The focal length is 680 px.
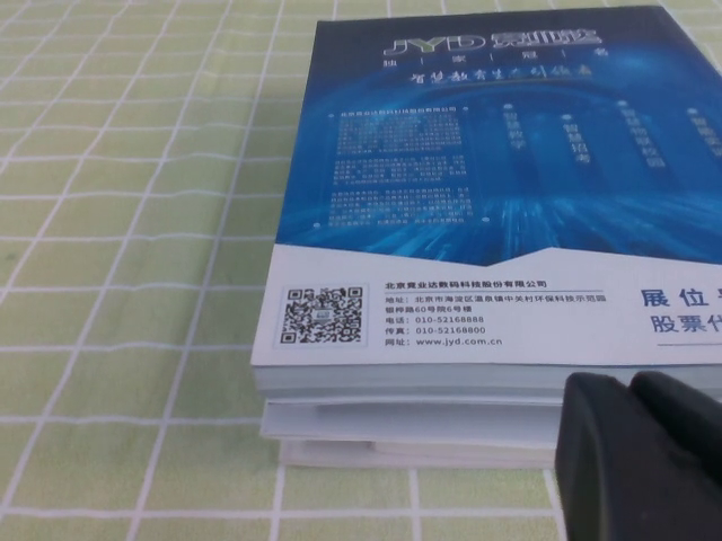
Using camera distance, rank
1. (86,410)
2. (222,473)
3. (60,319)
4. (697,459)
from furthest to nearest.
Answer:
(60,319), (86,410), (222,473), (697,459)

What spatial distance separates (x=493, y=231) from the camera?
26.9 centimetres

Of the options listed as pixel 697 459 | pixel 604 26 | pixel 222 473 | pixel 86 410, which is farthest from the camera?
pixel 604 26

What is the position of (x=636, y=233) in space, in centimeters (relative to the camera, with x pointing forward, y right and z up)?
(26.2, 10.8, 1.8)

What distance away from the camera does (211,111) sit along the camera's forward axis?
1.569 ft

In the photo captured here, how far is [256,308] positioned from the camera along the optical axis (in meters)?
0.32

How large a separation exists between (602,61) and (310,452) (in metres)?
0.26

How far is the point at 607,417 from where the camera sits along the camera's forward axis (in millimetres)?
96

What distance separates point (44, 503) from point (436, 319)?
157 mm

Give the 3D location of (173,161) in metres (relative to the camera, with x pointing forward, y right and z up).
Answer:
(0.429, -0.113, 0.074)

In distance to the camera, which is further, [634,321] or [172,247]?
[172,247]

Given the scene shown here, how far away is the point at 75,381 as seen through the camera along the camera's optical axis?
29.4cm

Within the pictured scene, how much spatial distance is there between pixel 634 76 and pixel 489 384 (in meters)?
0.21

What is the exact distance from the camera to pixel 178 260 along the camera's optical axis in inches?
13.89

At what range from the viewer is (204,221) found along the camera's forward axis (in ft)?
1.24

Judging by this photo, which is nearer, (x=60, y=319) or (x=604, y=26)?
(x=60, y=319)

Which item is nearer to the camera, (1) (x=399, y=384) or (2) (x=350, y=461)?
(1) (x=399, y=384)

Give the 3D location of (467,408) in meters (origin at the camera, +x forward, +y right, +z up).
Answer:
(0.253, 0.042, -0.047)

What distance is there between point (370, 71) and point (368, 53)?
24mm

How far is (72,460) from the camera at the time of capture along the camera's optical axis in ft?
0.87

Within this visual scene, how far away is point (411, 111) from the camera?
0.35 m

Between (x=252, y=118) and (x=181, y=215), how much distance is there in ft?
0.38

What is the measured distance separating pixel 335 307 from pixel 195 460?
0.269 feet
